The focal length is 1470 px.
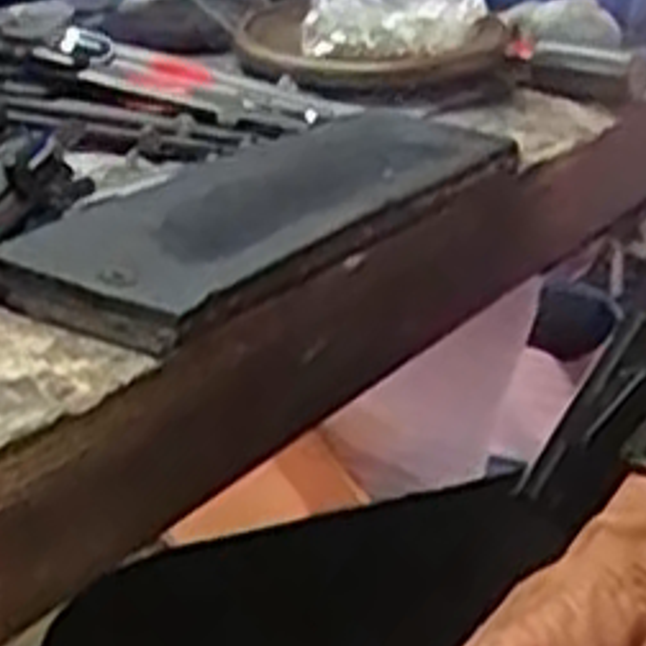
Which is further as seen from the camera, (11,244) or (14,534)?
(11,244)

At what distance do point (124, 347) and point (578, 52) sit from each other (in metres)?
0.359

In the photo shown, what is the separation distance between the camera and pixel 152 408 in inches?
13.21

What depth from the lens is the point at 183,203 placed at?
0.407 m

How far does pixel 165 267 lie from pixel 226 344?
2.4cm

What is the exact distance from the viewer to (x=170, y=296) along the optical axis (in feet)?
1.137

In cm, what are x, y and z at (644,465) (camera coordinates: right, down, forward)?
(9.1, 4.0, 42.1)

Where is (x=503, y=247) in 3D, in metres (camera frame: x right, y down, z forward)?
(0.064, -0.027, 0.521)

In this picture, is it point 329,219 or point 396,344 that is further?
point 396,344

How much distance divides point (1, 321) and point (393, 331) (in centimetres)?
14.4

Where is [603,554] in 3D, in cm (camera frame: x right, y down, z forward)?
(7.6, 6.2, 40.1)

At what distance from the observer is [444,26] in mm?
616

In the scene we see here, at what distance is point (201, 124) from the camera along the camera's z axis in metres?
0.502

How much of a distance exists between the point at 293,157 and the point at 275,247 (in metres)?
0.091

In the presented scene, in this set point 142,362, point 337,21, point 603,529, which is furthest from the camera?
point 337,21

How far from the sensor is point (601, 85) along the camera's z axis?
0.641 meters

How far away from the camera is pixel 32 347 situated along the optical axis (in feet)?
1.105

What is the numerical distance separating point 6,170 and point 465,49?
0.281 metres

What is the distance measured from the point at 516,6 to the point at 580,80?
51 mm

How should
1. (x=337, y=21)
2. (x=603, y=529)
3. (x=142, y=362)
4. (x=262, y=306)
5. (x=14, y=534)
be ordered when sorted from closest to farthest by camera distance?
(x=14, y=534)
(x=142, y=362)
(x=262, y=306)
(x=603, y=529)
(x=337, y=21)

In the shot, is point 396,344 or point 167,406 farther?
point 396,344

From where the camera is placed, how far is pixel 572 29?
641 millimetres

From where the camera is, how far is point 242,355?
37.0cm
